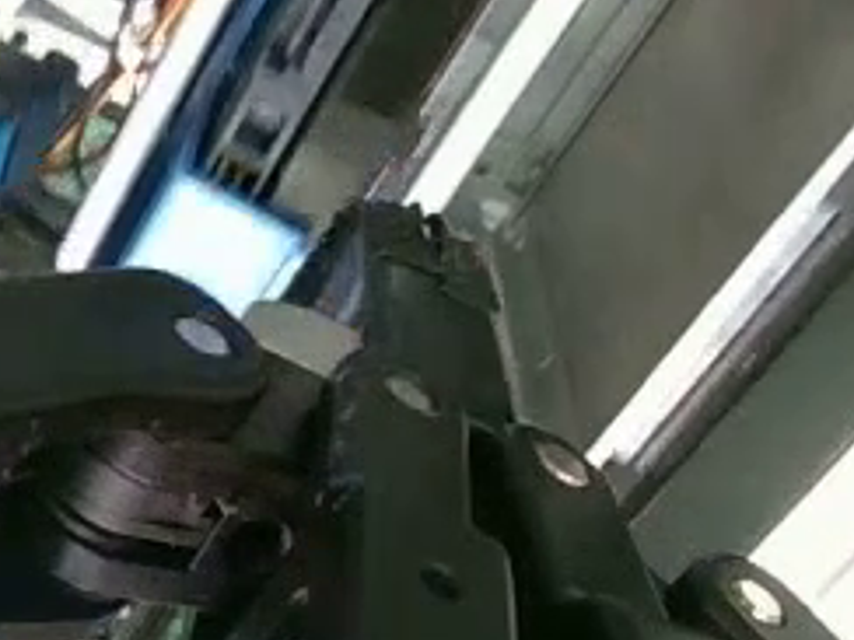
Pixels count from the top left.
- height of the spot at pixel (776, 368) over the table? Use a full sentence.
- The spot at pixel (776, 368) is 173 millimetres above the table.
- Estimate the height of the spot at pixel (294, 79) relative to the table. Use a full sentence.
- Measured up from the table, the spot at pixel (294, 79) is at 150 millimetres.
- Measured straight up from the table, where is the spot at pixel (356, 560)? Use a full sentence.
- Measured up from the table, the spot at pixel (356, 560) is at 260 millimetres.
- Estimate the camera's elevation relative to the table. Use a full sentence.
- The lens's height over the table is 330 millimetres.
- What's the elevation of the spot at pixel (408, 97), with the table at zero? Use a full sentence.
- Relative to the table, the height of the spot at pixel (408, 97) is 150 millimetres.
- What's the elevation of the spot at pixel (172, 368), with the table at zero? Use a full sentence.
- Relative to the table, the height of the spot at pixel (172, 368) is 237 millimetres.
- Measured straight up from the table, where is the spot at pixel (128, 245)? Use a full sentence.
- The spot at pixel (128, 245) is 149 millimetres above the table.
